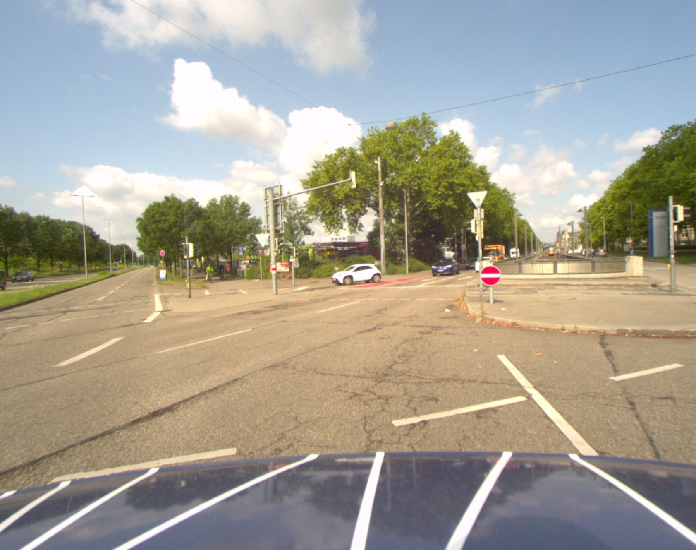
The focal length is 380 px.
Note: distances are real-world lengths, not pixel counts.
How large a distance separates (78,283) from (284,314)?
33.3m

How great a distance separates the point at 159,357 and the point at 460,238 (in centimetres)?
6890

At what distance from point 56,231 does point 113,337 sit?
3433 inches

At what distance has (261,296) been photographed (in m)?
22.4

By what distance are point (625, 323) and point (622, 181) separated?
85175 millimetres

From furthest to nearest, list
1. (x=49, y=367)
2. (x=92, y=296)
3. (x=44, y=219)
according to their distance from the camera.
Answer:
(x=44, y=219)
(x=92, y=296)
(x=49, y=367)

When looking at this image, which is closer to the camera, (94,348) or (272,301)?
(94,348)

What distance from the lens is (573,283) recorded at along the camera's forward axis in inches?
664

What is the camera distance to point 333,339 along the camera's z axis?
8.88m

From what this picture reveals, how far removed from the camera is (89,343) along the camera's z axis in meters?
10.4

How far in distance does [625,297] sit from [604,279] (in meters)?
3.57

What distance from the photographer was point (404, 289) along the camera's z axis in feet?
65.2

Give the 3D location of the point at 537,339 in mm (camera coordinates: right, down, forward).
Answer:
(3959, 1323, 7501)

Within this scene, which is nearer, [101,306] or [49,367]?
[49,367]

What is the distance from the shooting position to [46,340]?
36.7 feet

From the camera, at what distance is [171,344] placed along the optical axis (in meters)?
9.57

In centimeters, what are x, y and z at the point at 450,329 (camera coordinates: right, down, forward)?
(272, 141, 963)

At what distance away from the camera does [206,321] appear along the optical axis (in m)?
12.9

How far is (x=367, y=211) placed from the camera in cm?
4287

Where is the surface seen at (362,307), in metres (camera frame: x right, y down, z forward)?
(0.65, 1.22, 14.50)

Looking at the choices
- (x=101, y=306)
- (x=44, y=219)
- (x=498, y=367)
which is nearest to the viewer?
(x=498, y=367)

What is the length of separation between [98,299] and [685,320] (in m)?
28.1

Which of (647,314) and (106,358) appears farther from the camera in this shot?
(647,314)
